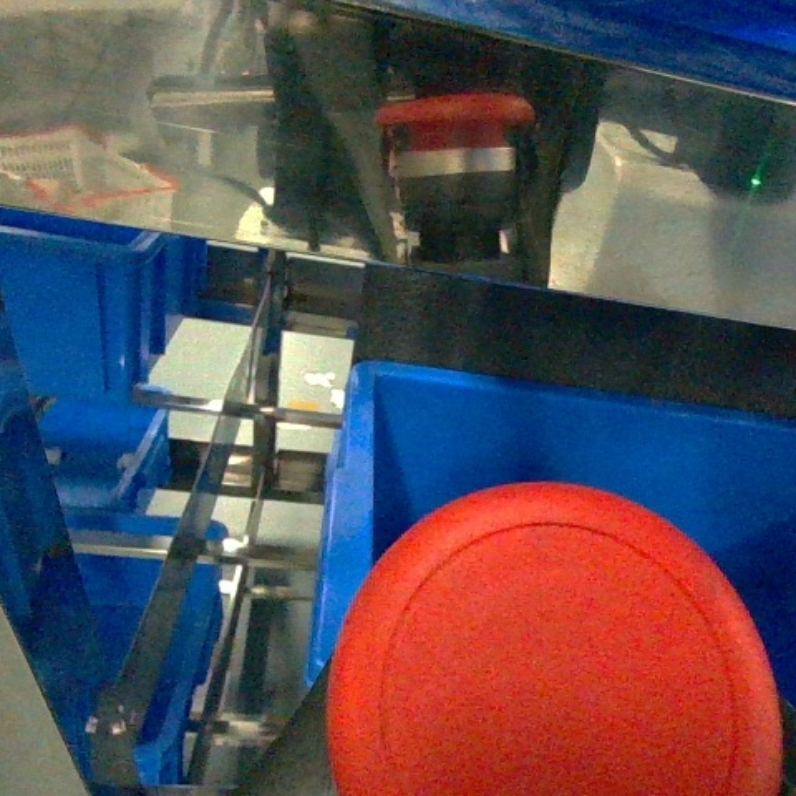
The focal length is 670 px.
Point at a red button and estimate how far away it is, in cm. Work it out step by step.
Location: (553, 654)
Edge pixels: (340, 639), (760, 639)
Size in pixels = 760 - 340 = 420 px
Actual size ≈ 3.9 cm
Distance from the camera = focal length × actual size / size in pixels = 670 × 3.9 / 420 = 6.2 cm
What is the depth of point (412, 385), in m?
0.447
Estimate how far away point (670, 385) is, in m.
0.485
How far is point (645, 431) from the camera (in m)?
0.483
